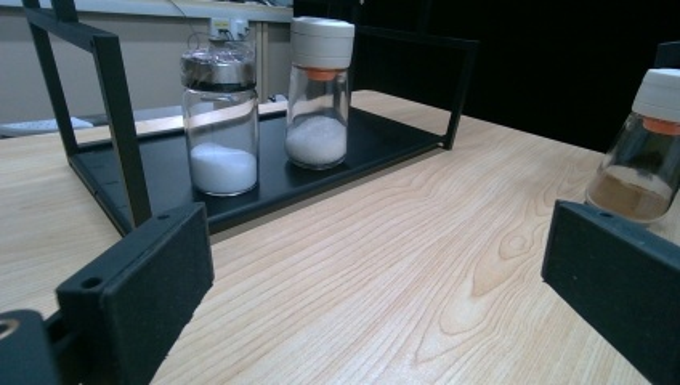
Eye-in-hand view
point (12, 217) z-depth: 12.0 inches
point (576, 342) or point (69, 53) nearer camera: point (576, 342)
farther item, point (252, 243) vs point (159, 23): point (159, 23)
